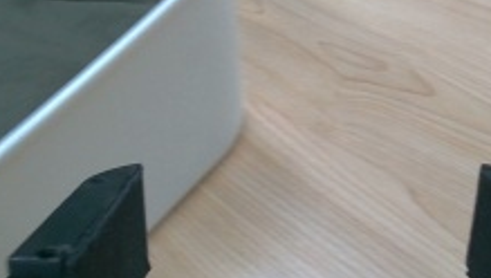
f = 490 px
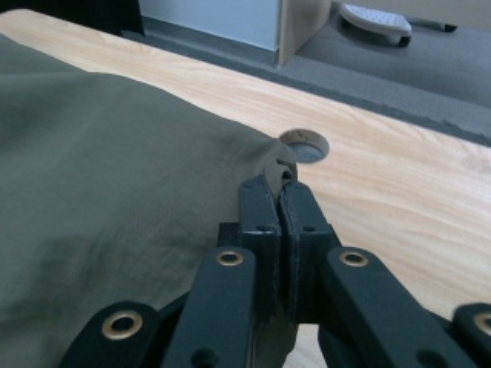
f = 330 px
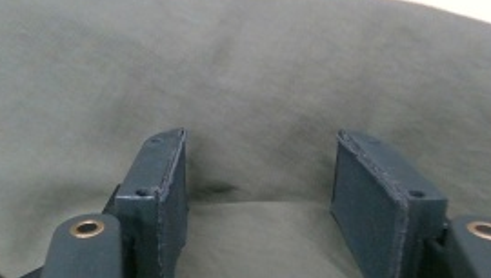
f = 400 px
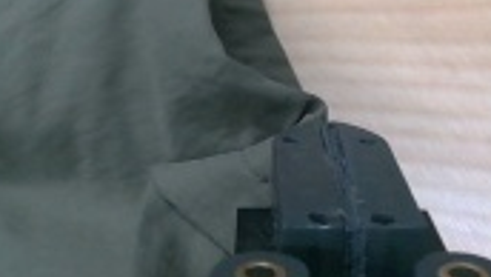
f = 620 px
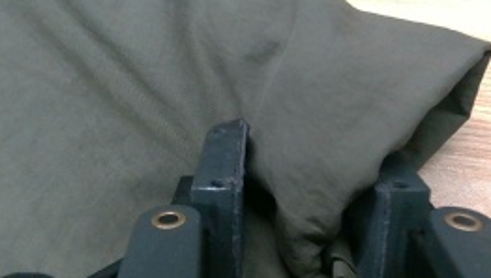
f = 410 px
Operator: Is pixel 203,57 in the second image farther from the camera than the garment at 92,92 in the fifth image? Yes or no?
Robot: yes
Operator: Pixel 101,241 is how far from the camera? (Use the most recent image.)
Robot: around 0.094 metres
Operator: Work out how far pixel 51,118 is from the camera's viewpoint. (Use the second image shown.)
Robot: around 0.144 metres
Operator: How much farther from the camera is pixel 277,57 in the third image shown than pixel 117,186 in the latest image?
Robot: 0.023 metres
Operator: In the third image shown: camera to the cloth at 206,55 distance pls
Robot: around 0.124 metres
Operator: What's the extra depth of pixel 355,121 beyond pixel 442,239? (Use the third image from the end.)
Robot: around 0.039 metres
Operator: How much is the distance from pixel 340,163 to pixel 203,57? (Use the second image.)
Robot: around 1.486 metres
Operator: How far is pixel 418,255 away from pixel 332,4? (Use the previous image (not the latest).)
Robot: around 0.110 metres
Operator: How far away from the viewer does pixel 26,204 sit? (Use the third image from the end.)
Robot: around 0.094 metres
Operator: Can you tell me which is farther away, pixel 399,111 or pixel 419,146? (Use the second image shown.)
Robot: pixel 399,111
